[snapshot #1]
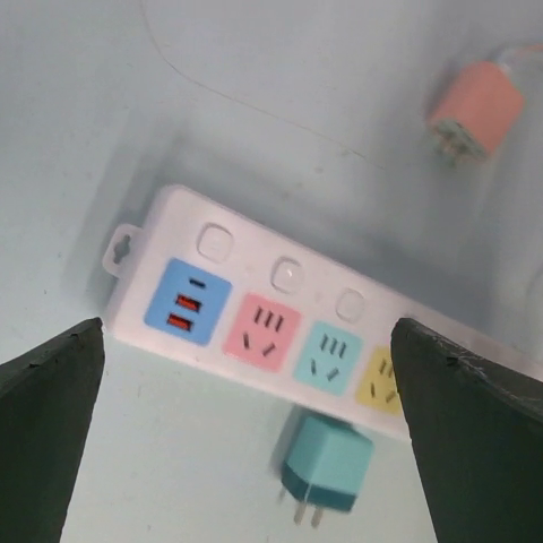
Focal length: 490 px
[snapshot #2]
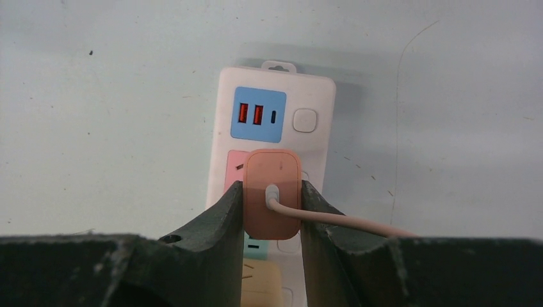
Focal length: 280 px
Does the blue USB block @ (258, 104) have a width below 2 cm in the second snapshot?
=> No.
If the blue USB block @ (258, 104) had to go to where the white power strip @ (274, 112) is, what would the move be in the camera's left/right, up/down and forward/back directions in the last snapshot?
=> 1.0 cm right, then 0.5 cm down, then 0.1 cm forward.
